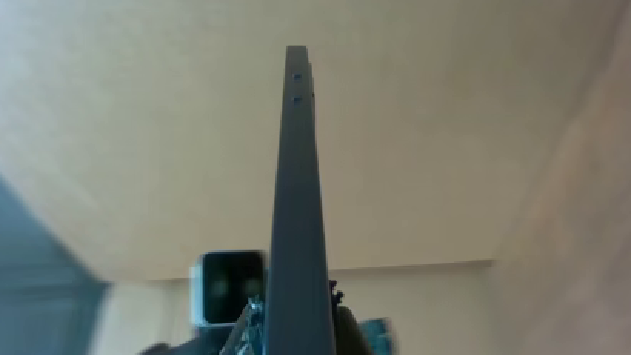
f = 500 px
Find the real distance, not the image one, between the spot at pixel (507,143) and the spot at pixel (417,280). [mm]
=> They're about 459 millimeters apart.
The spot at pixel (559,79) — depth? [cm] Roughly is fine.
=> About 57 centimeters from the camera.
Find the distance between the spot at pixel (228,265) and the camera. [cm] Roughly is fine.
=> The depth is 30 centimeters.
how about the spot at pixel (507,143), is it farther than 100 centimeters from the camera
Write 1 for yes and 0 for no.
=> 0
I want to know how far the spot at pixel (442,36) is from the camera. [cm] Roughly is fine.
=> I'd estimate 51 centimeters.
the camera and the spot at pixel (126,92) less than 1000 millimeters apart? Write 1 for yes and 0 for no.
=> 1
